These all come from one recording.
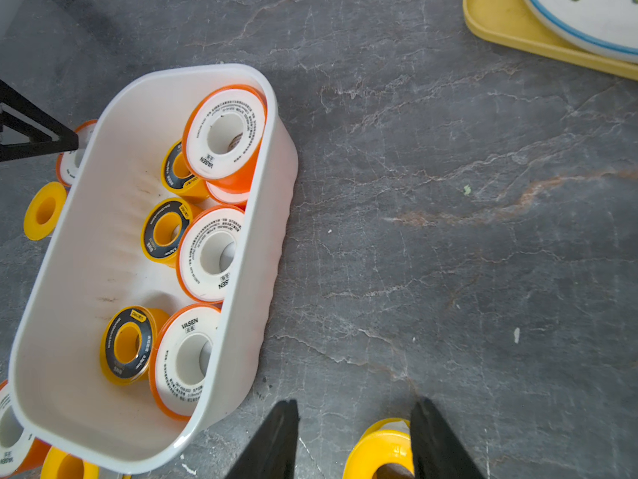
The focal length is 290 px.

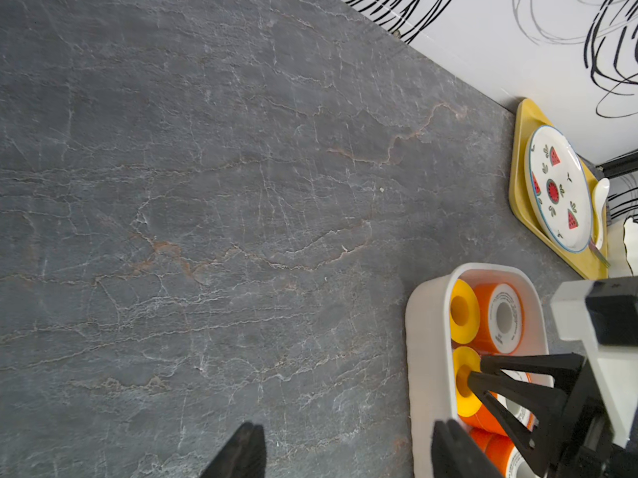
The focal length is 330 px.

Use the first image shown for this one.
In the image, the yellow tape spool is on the left.
